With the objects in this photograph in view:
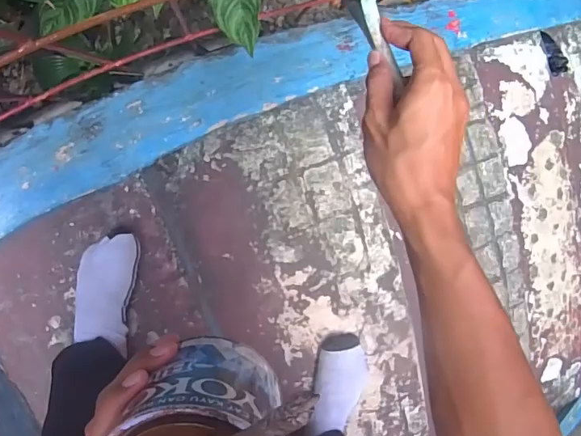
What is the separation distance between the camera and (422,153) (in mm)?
337

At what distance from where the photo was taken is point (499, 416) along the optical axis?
0.29 meters

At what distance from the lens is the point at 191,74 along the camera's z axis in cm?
76.8

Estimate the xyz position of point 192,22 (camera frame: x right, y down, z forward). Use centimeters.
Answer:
(-18.0, -40.5, 95.4)

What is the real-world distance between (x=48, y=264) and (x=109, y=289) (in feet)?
0.47

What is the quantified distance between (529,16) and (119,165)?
4.214 feet

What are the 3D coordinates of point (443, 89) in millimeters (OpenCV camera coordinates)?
(110, -93, 334)

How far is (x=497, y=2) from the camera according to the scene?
121.6 cm

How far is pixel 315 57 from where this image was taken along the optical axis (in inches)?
34.90

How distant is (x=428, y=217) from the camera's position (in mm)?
336

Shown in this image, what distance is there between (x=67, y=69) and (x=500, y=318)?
69.2 cm

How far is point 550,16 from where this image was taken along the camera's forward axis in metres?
1.38

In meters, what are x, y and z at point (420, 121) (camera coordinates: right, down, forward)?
(0.090, -0.068, 0.333)

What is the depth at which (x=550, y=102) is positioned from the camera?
1438mm

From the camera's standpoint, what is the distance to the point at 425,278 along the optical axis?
33.7cm
